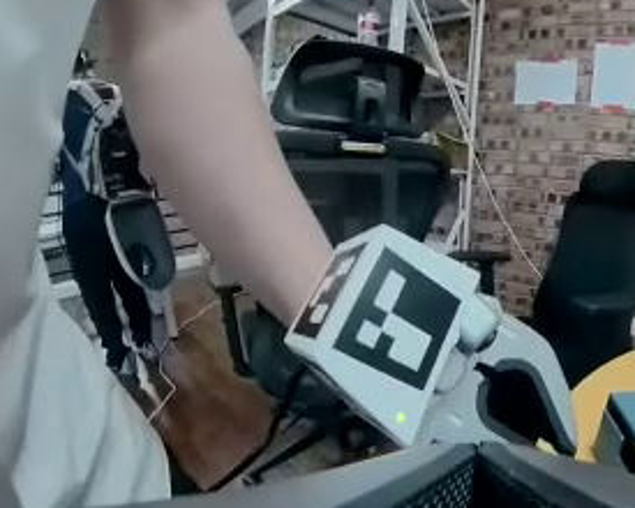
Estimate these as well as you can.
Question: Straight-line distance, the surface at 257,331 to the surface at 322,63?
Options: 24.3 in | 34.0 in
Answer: 24.3 in

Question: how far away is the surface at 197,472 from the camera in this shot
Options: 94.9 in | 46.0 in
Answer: 46.0 in

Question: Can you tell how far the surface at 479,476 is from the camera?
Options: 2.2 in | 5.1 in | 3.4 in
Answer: 3.4 in

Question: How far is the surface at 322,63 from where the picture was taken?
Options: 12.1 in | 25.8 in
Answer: 25.8 in

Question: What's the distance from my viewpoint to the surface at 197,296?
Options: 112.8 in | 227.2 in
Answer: 112.8 in

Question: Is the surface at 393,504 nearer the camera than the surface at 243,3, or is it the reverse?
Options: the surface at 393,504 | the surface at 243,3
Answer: the surface at 393,504

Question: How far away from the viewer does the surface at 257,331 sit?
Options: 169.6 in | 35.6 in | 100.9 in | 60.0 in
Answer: 35.6 in

